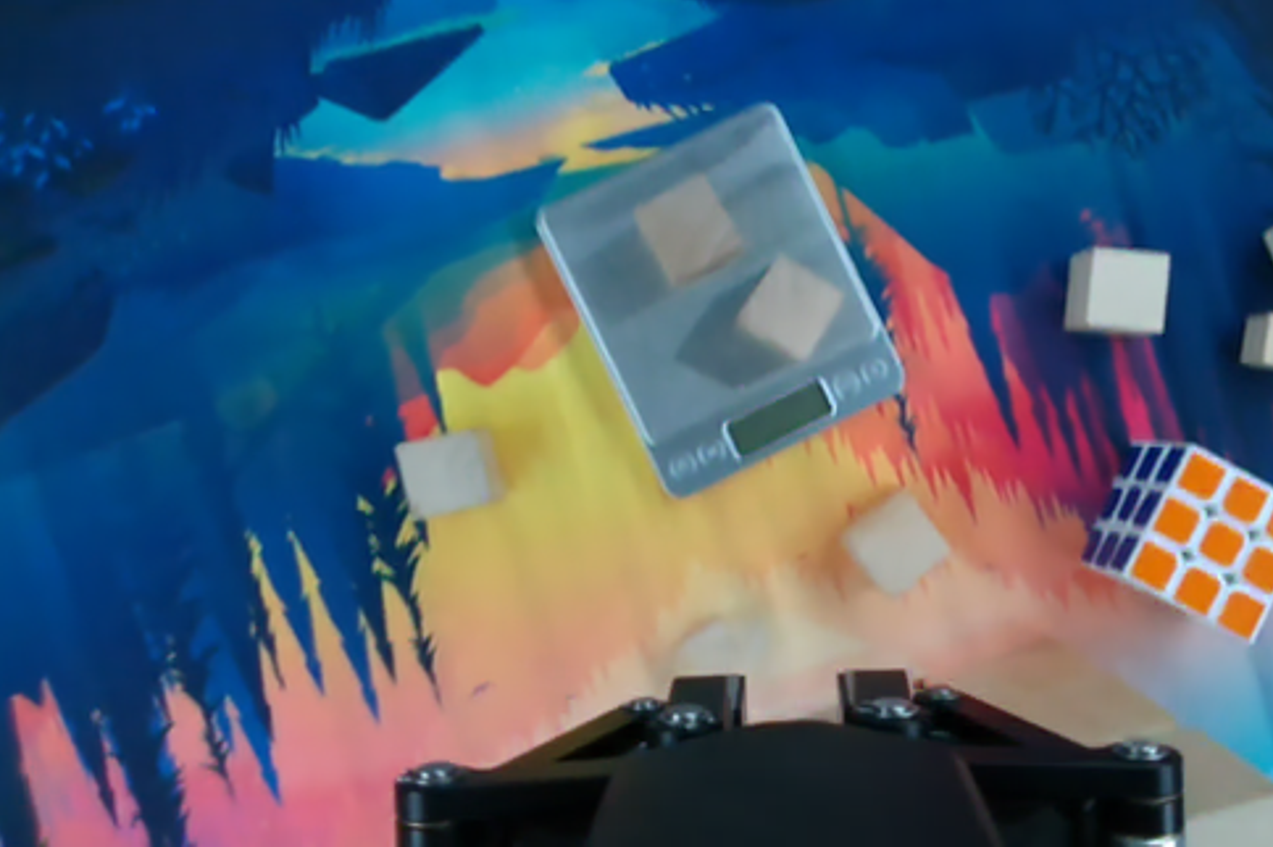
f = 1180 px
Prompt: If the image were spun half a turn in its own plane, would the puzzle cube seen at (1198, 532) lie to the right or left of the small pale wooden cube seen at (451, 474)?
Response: left

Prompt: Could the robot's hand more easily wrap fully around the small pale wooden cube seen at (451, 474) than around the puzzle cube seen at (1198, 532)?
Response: yes

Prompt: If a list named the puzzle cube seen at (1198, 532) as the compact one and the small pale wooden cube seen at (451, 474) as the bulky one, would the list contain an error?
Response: yes

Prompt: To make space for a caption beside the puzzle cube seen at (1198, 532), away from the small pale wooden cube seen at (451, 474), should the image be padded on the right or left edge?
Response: right

